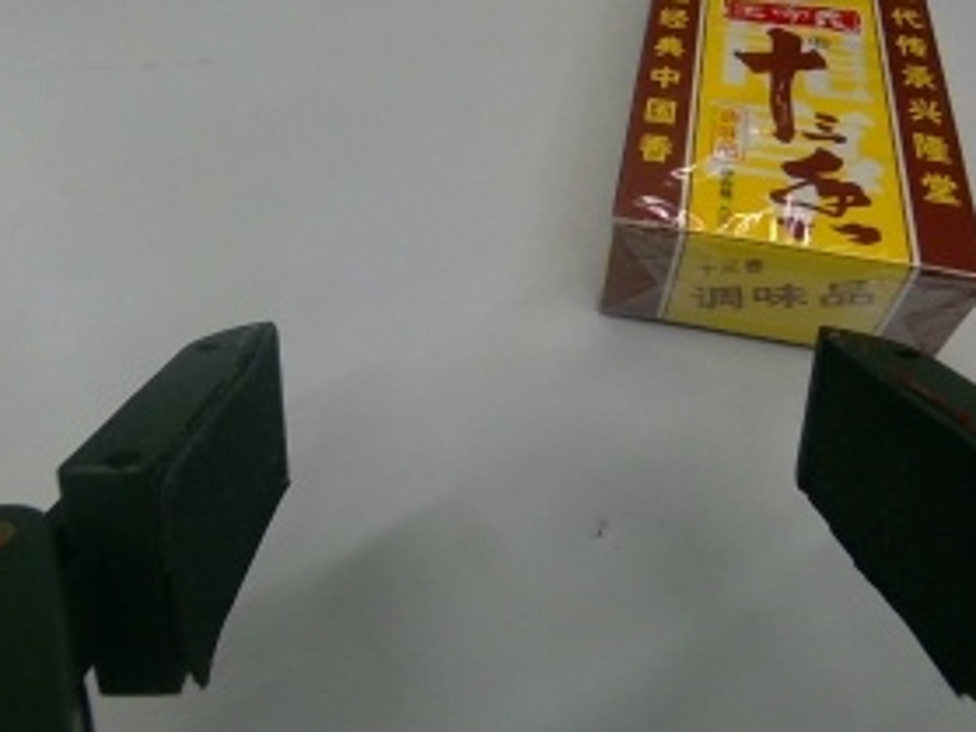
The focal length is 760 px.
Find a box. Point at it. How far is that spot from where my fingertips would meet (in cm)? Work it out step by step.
Where the fingertips would meet: pixel (533, 380), depth ≈ 11.4 cm
Box: pixel (795, 222), depth ≈ 12.2 cm
Ahead = object depth - fingertip depth = 12.2 - 11.4 = 0.8 cm
Right of the fingertips ≈ 4.3 cm
Down from the fingertips ≈ -2.5 cm
Total distance = sqrt(ahead^2 + right^2 + down^2) = sqrt(0.8^2 + 4.3^2 + (-2.5)^2) = 5.0 cm
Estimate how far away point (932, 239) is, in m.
0.12
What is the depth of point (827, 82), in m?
0.14
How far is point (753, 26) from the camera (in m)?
0.16
